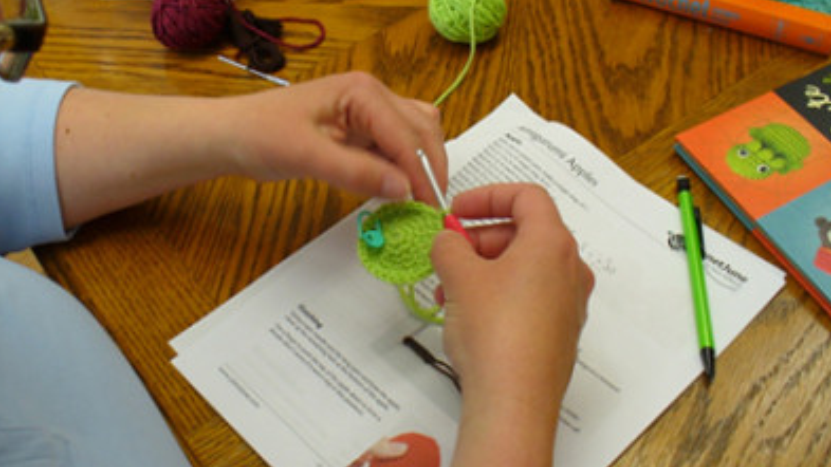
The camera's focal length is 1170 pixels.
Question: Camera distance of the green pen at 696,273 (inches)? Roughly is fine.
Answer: 27 in

